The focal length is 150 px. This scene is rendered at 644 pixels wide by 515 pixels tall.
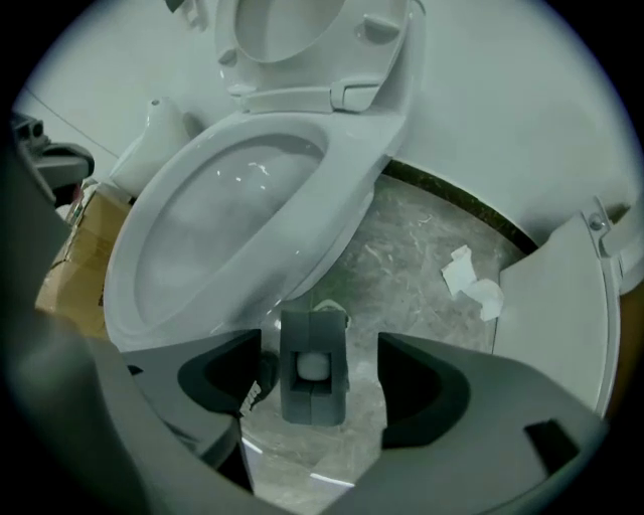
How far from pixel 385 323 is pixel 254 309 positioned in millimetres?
426

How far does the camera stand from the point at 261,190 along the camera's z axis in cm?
34.7

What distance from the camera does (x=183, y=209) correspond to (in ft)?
0.725

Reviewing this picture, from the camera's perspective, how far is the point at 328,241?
4.49 inches

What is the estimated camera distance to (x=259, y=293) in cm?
9.3

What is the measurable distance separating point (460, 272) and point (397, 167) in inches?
19.46

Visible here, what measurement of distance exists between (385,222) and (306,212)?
50.2 cm

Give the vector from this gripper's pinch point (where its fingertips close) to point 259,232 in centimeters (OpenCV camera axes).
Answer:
(-3.9, -7.1, 0.0)

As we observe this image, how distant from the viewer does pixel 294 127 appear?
20.6 cm

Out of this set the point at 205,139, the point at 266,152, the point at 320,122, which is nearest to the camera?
the point at 320,122

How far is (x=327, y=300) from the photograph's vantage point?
0.448 m

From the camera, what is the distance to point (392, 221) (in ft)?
1.741

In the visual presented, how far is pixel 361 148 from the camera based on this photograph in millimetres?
136

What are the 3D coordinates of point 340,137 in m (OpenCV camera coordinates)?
(0.023, -0.140, 0.148)

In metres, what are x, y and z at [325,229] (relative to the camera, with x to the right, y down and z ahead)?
(0.003, -0.020, 0.107)

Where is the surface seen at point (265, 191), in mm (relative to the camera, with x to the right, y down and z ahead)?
(-141, -166, 352)

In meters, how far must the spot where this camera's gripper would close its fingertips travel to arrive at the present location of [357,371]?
0.394

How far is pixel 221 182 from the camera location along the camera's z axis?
11.01 inches

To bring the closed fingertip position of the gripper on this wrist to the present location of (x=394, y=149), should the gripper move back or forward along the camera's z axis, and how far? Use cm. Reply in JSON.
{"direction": "forward", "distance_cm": 5.9}

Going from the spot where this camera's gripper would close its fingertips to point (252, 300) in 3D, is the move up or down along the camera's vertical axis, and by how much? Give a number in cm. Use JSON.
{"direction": "up", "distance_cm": 2.5}

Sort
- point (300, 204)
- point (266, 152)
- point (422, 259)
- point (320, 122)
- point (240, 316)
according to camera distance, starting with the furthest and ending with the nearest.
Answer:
1. point (422, 259)
2. point (266, 152)
3. point (320, 122)
4. point (300, 204)
5. point (240, 316)

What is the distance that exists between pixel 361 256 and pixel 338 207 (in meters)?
0.401

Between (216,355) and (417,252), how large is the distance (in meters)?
0.576

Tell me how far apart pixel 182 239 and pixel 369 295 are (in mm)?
485

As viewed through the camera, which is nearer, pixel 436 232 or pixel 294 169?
pixel 294 169

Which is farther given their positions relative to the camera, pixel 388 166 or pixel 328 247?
pixel 388 166

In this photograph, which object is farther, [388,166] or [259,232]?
[388,166]
